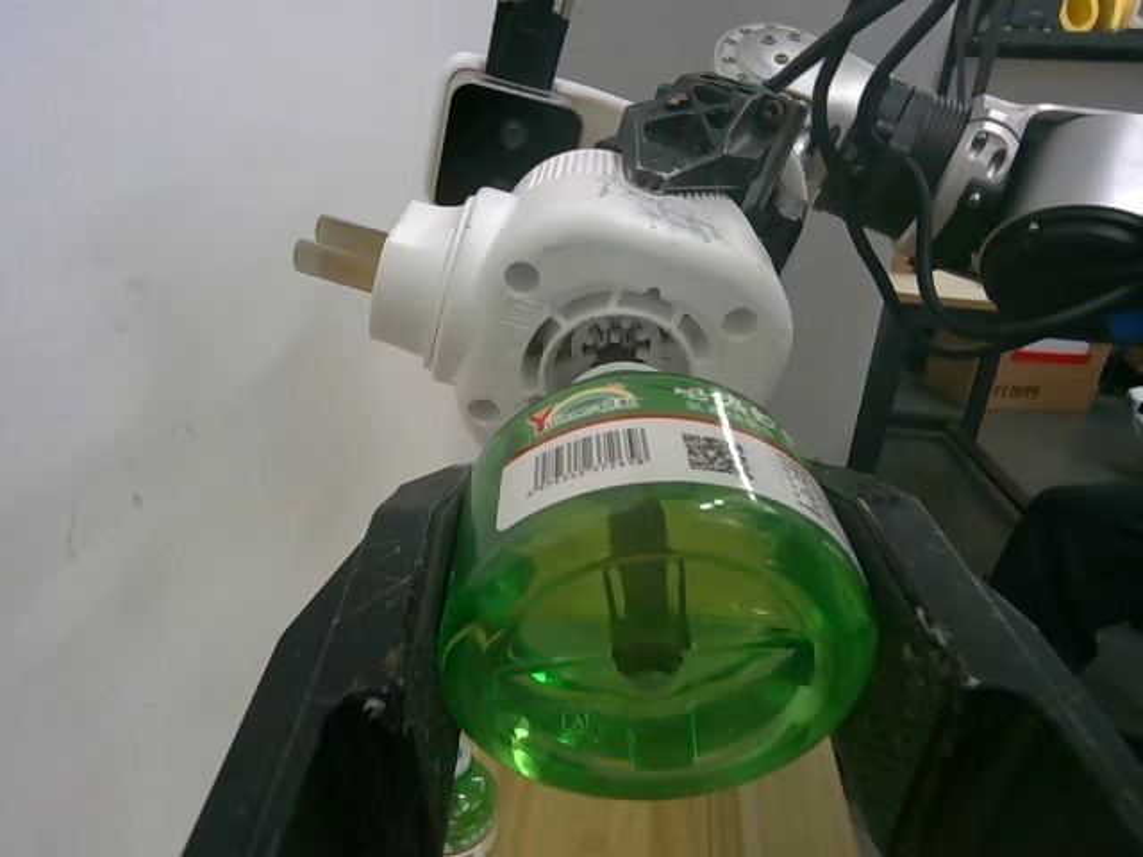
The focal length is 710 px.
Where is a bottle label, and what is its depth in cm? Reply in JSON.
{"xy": [613, 450], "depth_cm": 6.7}
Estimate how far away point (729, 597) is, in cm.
6.6
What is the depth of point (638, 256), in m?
0.11
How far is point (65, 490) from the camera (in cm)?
21.2
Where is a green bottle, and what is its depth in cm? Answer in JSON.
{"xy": [656, 629], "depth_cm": 6.8}
